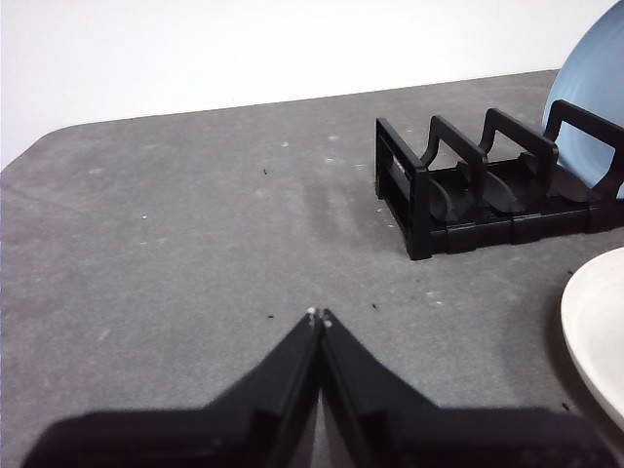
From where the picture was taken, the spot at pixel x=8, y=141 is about twenty-eight inches away.
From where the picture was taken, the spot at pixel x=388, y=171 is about sixteen inches away.
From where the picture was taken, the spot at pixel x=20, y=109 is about twenty-seven inches away.
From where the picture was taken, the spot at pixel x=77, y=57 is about twenty-six inches away.
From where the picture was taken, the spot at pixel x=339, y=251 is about fourteen inches away.
